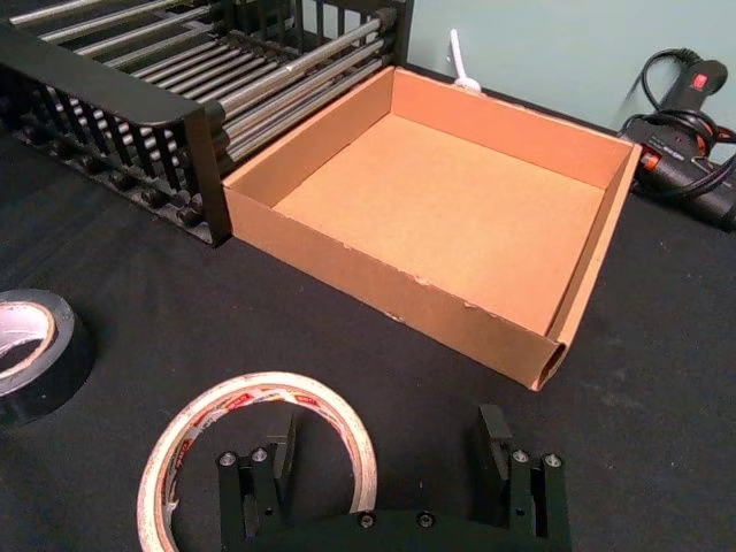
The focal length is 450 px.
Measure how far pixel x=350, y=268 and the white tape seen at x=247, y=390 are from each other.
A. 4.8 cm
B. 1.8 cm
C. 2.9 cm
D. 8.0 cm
D
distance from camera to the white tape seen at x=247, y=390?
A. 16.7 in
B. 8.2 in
B
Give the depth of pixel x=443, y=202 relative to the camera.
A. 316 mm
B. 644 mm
A
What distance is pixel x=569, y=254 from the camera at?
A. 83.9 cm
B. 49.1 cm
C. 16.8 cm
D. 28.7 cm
D
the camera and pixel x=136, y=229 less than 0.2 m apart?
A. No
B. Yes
A
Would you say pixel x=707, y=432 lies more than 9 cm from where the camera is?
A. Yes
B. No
A
